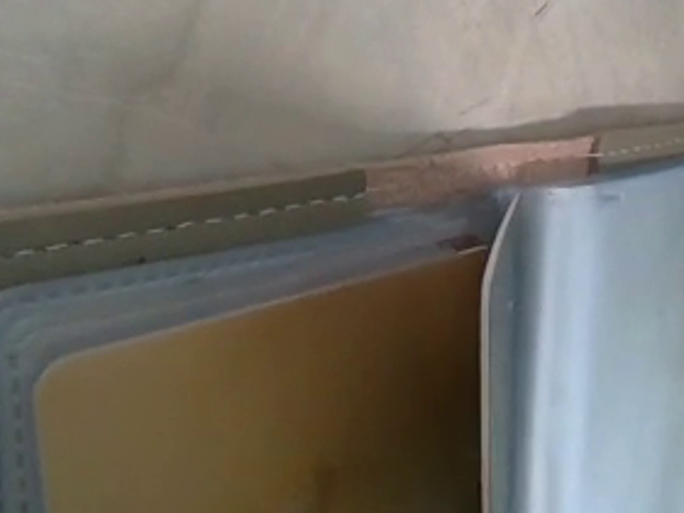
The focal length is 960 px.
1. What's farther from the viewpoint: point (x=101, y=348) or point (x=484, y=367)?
I'd go with point (x=484, y=367).
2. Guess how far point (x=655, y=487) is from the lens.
The depth is 0.153 metres.
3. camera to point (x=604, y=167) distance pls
0.138 metres.
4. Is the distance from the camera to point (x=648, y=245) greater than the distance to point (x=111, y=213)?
yes
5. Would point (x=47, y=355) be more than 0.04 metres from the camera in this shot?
yes
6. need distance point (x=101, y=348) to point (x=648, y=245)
That's roughly 0.086 metres.
